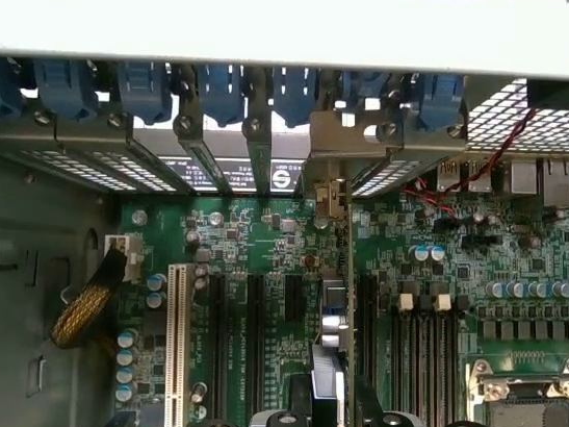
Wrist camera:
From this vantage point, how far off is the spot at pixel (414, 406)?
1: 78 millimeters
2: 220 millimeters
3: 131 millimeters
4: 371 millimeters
2
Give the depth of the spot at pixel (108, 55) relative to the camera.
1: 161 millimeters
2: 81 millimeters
2
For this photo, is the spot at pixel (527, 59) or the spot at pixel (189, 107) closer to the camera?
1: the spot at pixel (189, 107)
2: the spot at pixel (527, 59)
2
